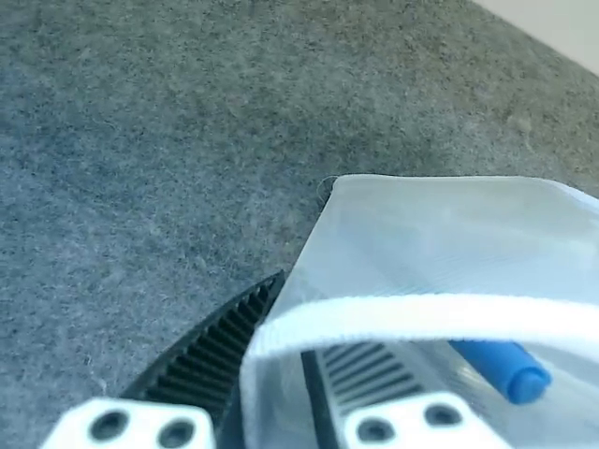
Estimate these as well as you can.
1. In terms of distance to the camera, which is greater: the spot at [159, 280] or the spot at [288, 39]?
the spot at [288, 39]
2. How much depth separates the spot at [119, 67] from the spot at [551, 152] in mm?
79 mm
3. Checking: how far is the spot at [255, 325] from my camera right now in mm?
110 mm
4. Ranking the spot at [77, 416] and the spot at [165, 253] by distance from the camera, which comes out farther?
the spot at [165, 253]
